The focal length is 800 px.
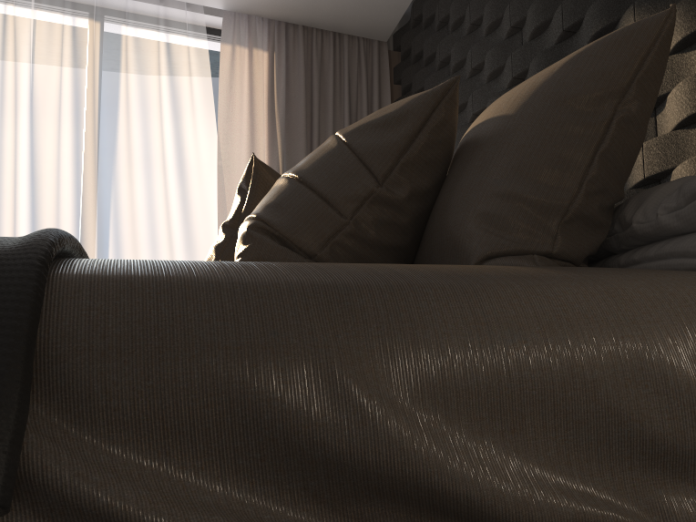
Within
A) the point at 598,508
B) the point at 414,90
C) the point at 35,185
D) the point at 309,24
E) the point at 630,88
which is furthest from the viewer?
the point at 309,24

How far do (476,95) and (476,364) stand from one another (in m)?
2.65

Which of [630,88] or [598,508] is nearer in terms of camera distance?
[598,508]

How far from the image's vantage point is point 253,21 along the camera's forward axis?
444cm

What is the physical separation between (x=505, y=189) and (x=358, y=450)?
27.9 inches

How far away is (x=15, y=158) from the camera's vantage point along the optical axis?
3.89m

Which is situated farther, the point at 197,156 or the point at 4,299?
the point at 197,156

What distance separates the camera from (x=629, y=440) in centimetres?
81

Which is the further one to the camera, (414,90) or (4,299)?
(414,90)

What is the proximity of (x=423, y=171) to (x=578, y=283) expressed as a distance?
63 centimetres

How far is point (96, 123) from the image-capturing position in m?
4.10

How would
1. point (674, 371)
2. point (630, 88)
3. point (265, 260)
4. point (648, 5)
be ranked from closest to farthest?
point (674, 371) → point (630, 88) → point (265, 260) → point (648, 5)

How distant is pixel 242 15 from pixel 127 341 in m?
3.99

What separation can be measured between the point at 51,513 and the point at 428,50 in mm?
3559

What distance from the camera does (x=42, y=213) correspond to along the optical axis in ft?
12.7

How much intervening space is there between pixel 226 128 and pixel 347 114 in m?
0.68

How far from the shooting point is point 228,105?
4317 millimetres

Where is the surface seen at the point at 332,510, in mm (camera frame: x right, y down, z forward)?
(-15, 234, 749)

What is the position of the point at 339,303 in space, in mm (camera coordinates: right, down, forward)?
(-8, 43, 808)

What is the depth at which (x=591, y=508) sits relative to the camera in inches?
30.1

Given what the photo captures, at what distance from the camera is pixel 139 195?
13.5 feet

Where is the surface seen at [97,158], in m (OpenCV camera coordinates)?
(-1.22, -0.50, 4.08)

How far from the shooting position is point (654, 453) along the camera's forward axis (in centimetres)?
81
